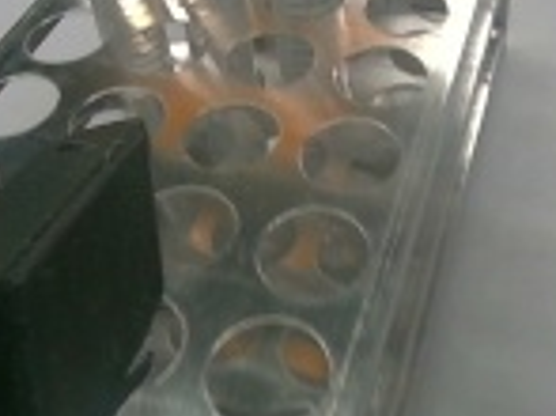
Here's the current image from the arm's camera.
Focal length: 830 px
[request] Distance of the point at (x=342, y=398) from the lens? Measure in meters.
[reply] Close to 0.121 m.
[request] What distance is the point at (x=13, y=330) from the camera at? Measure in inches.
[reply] I'd say 2.8 in.
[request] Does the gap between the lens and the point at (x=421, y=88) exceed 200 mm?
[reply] No
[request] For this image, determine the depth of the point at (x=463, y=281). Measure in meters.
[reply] The camera is 0.219 m from the point at (x=463, y=281).
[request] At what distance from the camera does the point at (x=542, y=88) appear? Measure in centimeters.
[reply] Depth: 26.5 cm.
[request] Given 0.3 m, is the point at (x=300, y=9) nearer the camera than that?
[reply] Yes
